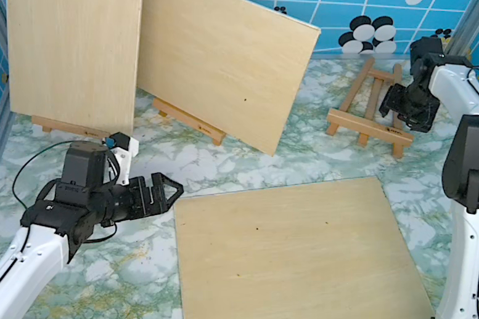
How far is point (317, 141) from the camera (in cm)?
106.2
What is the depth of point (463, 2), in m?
1.14
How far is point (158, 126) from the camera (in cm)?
108.5
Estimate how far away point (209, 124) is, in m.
1.02
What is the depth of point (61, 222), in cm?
59.1
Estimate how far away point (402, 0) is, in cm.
113.6
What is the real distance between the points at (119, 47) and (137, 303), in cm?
49.3
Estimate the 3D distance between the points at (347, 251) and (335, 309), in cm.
11.1
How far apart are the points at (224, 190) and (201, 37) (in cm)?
33.1
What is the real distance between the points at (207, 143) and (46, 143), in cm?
37.5
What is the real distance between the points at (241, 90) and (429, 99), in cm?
37.0
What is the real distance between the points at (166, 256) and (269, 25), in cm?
49.4
